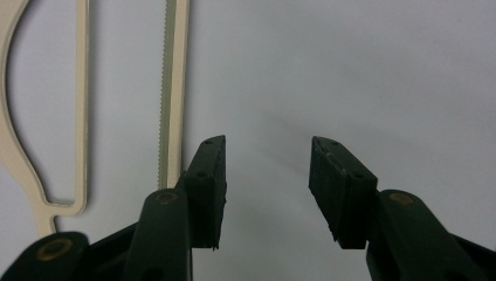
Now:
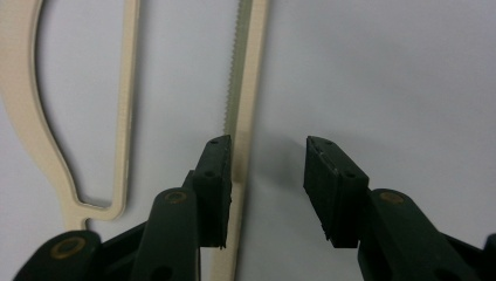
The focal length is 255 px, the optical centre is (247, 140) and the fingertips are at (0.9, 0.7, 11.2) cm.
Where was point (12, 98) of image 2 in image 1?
out of view
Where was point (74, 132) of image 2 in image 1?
[31, 124]
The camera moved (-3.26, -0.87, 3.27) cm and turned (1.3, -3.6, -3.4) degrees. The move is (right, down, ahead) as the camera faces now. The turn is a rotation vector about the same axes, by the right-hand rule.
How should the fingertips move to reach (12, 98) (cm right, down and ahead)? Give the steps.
In image 1: out of view, so can't triangulate
Depth by eye ≈ 11.0 cm
Right of the camera = (x - centre x) · depth / focal length = (12 - 247) · 11.0 / 255 = -10.1 cm
Down from the camera = (y - centre y) · depth / focal length = (98 - 140) · 11.0 / 255 = -1.8 cm
Offset = (right, down, depth) - fingertips = (-10.1, -1.8, 11.0) - (0.9, 0.7, 11.2) = (-11.0, -2.5, -0.2) cm
Between the fingers? no
